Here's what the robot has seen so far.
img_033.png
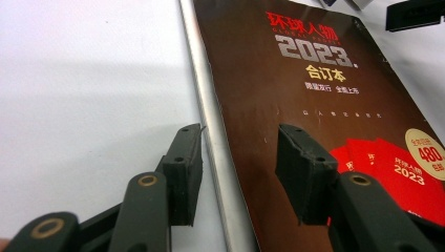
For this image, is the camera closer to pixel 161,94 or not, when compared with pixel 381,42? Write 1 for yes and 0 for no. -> 1
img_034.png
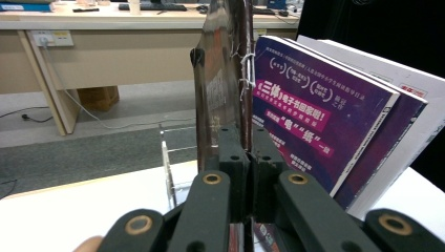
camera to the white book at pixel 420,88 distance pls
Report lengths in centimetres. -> 22.5
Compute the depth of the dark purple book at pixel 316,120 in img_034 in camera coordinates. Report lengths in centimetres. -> 23.4
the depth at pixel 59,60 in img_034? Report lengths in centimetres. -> 128.4
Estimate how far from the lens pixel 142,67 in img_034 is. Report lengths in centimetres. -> 145.3
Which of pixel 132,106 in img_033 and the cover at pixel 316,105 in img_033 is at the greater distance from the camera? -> cover at pixel 316,105 in img_033
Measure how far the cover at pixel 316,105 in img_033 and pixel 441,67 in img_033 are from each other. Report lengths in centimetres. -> 26.1
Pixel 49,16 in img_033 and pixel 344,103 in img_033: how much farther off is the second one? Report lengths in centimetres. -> 5.1
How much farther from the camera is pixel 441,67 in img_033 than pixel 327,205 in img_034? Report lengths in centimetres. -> 23.1
